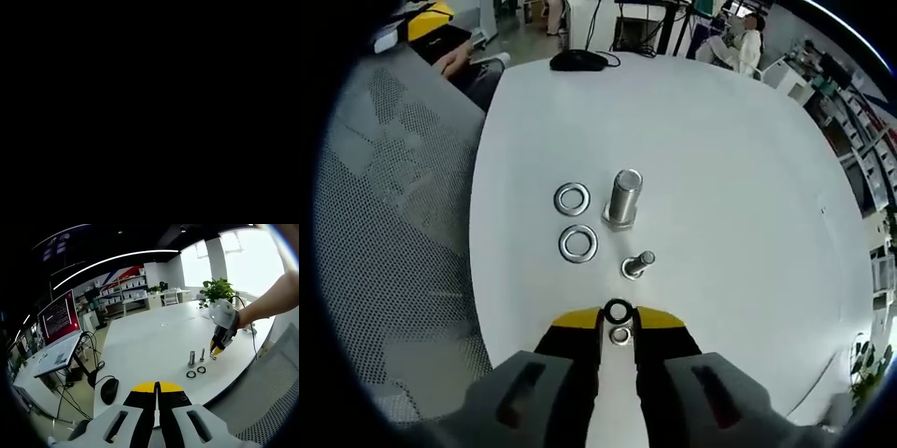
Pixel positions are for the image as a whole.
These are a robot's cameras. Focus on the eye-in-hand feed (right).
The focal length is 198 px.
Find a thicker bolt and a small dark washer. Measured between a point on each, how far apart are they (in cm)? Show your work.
Thicker bolt: at (623, 200), depth ≈ 13.9 cm
Small dark washer: at (618, 311), depth ≈ 16.1 cm
Difference across the image ≈ 9.4 cm
Depth difference = 16.1 − 13.9 = 2.2 cm
Distance = √(difference across the image² + depth difference²) = √(9.4² + 2.2²) = 9.7 cm
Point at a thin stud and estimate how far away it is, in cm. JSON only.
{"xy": [638, 264], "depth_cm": 13.1}
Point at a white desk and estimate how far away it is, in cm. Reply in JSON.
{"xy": [719, 168], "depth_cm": 22.7}
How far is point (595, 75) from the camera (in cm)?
28.4
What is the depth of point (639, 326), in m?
0.086
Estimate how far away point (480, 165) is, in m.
0.202
